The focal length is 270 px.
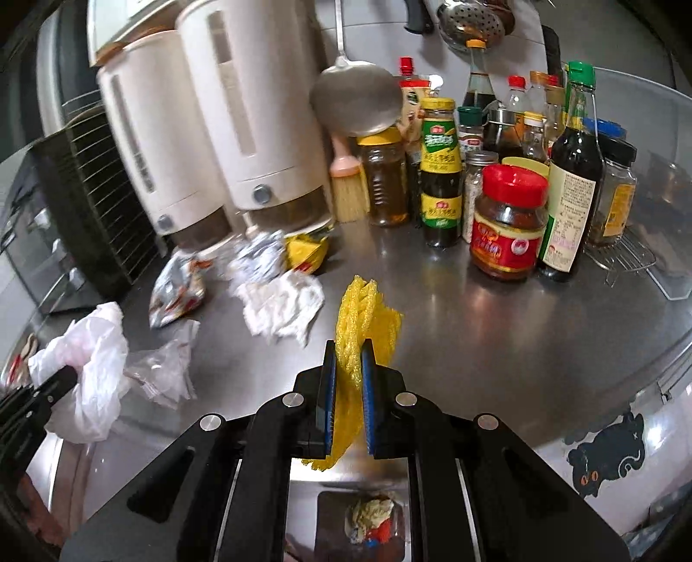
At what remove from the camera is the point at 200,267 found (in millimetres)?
316

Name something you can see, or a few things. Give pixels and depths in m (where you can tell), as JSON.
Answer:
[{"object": "clear plastic bag", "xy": [164, 368]}, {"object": "foil snack wrapper", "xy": [177, 289], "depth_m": 0.283}, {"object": "yellow packet", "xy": [307, 250], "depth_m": 0.299}, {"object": "yellow foam net", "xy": [363, 320]}, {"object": "crumpled white paper towel", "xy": [281, 307], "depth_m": 0.262}]

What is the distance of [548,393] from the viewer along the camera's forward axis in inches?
6.16

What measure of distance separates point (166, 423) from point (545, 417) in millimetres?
335

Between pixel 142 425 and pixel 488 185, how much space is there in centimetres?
42.5

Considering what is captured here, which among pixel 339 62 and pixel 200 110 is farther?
pixel 200 110

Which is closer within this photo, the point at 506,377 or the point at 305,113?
the point at 506,377

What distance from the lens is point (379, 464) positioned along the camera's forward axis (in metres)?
0.152

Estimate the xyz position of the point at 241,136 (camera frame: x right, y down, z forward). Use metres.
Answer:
(-0.126, -0.179, 0.269)

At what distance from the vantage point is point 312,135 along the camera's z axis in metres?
0.313

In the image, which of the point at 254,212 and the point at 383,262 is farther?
the point at 254,212

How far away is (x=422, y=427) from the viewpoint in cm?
6.2

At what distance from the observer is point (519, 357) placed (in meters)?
0.189

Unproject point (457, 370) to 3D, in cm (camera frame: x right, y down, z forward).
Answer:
(9.3, 7.1, 19.7)

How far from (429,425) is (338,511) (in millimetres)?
134

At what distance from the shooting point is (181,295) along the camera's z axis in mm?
286

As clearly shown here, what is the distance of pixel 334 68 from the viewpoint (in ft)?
0.775

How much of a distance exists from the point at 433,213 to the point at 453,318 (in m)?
0.133
